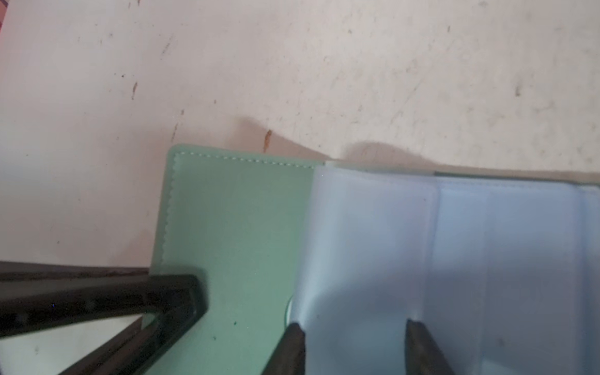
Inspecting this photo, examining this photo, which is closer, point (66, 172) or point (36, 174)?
point (66, 172)

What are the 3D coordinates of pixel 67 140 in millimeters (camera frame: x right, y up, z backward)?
(-165, 34, -277)

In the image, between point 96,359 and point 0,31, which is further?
point 0,31

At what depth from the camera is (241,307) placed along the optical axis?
137 mm

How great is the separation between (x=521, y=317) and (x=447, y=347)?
21 mm

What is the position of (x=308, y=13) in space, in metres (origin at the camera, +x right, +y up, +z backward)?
(0.004, 0.071, -0.145)

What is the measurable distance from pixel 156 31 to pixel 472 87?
196mm

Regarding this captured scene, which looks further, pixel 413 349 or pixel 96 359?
pixel 96 359

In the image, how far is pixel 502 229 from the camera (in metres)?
0.088

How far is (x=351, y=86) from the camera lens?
0.418ft

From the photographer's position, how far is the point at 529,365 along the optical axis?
8.3 cm

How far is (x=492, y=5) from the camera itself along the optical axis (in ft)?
0.318

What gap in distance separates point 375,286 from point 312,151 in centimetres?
5.4

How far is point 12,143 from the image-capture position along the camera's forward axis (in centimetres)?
34.6

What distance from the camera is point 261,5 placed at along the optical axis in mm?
164

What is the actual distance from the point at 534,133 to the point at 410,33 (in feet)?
0.173

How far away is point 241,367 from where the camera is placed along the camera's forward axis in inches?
5.38
